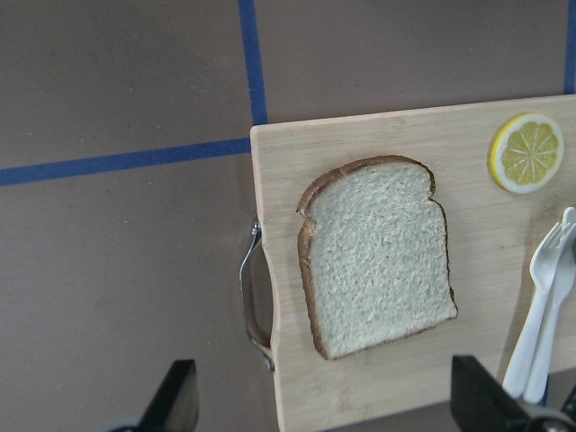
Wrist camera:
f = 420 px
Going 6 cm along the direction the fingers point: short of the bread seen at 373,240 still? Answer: Yep
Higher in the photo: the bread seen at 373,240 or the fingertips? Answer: The bread seen at 373,240
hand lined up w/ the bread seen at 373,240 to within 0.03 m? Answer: Nope
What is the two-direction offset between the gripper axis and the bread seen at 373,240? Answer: Right by 4.5 cm; up by 2.7 cm
